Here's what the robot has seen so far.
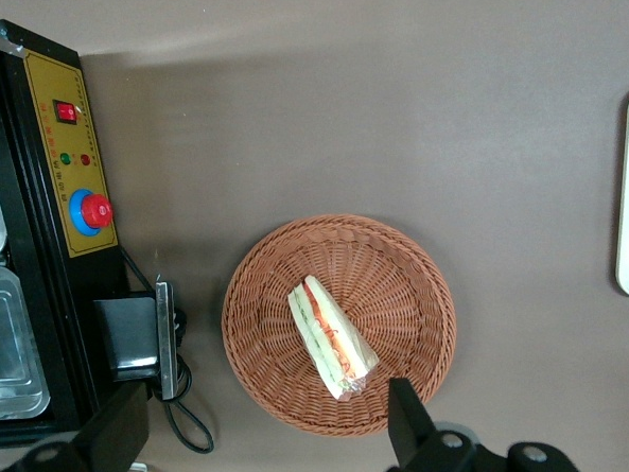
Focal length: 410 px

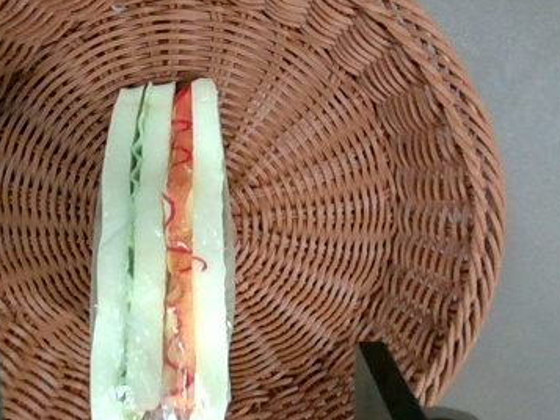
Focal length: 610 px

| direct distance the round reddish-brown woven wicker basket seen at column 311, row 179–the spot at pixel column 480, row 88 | 10.1 cm |
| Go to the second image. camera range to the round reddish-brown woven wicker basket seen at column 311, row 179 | 30.7 cm |
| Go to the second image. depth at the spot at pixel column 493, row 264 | 28.4 cm |
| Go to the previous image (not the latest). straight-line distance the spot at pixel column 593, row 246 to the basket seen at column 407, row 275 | 23.8 cm |
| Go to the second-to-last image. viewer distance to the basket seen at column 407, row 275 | 52.9 cm |
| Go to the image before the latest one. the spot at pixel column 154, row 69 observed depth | 54.5 cm |
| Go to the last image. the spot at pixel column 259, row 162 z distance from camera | 30.2 cm |
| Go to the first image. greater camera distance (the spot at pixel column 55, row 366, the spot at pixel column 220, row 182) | the spot at pixel column 220, row 182 |
